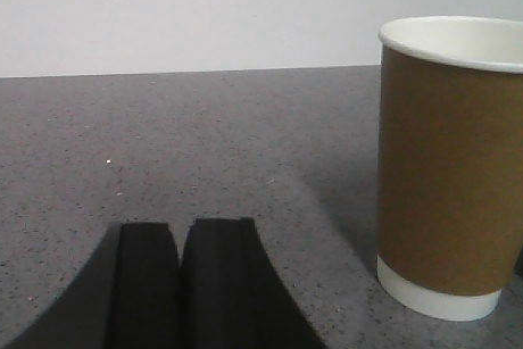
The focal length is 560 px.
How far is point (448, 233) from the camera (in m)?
0.254
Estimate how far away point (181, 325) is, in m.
0.083
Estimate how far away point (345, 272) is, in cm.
30.1
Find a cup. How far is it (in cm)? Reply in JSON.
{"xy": [462, 166], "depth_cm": 23.6}
